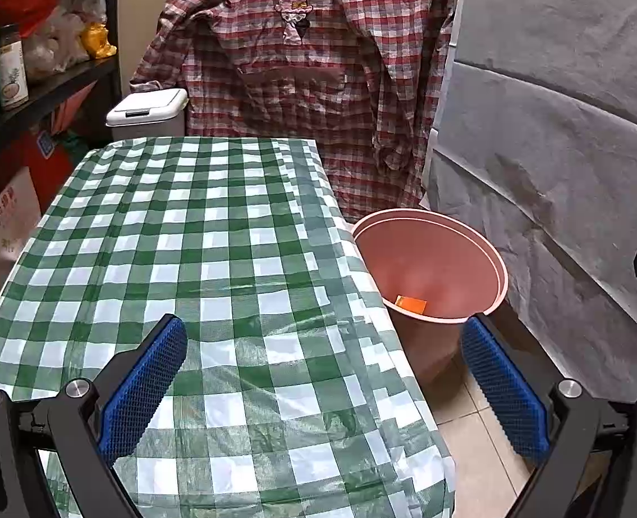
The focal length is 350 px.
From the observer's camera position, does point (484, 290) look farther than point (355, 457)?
Yes

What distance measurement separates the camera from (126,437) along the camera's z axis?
7.0cm

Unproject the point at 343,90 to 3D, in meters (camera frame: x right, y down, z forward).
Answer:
(0.063, -0.418, 0.790)

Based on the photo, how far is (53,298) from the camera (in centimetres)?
31.4

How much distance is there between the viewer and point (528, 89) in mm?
397

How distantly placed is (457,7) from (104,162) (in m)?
0.770

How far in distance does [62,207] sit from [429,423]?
0.578 meters

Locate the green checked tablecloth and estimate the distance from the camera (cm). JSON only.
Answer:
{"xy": [191, 257], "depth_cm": 39.9}

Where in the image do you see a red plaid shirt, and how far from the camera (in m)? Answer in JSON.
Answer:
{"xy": [308, 66], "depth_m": 0.786}

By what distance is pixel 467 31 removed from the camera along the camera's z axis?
50.5 centimetres

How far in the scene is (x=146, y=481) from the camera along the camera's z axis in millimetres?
199

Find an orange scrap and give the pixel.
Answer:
(412, 303)

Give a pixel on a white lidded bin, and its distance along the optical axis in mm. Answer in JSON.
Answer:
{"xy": [149, 111], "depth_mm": 714}

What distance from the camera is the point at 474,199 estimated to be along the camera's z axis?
22.57 inches

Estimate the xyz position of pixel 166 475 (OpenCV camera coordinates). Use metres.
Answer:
(-0.115, 0.169, 0.208)

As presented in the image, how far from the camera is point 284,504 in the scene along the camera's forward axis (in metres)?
0.204

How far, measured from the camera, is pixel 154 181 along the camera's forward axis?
0.523m

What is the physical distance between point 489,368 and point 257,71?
95.4 centimetres

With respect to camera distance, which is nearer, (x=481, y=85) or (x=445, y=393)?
(x=481, y=85)

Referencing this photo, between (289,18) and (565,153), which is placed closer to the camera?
(565,153)

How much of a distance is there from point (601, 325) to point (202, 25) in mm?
1083
